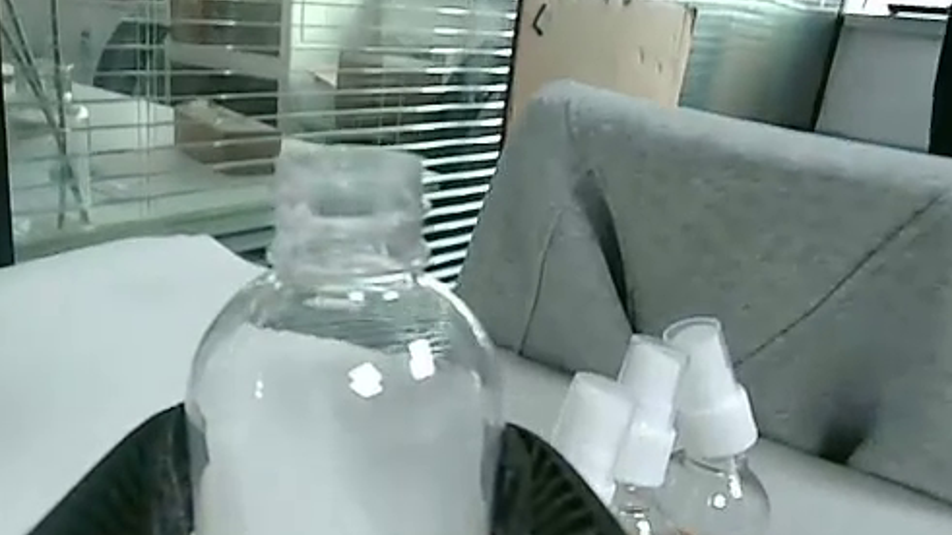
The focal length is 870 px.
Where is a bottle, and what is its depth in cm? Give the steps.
Position in the image: (344, 400)
Edges: (192, 464), (495, 464)
Size in the image = 495 - 192 = 303 px
Physical size ~ 4.4 cm
Distance from the camera = focal length * physical size / size in the image = 870 * 4.4 / 303 = 12.6 cm
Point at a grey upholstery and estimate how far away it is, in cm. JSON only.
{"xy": [636, 216], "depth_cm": 43.8}
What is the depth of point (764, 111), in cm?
173.7
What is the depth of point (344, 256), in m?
0.119
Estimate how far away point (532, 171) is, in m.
0.455
